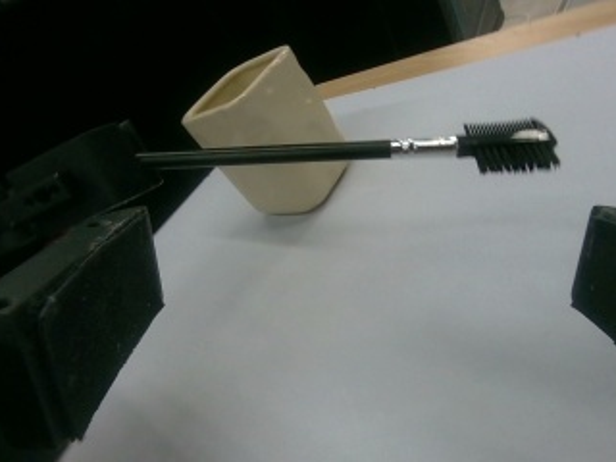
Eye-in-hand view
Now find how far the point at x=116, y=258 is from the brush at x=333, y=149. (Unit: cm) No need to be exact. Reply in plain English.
distance from the brush at x=333, y=149 to the point at x=116, y=258 is roughly 15 cm
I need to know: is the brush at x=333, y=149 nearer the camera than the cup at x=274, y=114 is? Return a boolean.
True
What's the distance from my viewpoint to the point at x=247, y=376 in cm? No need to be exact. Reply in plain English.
The range from the camera to the point at x=247, y=376 is 25 cm.
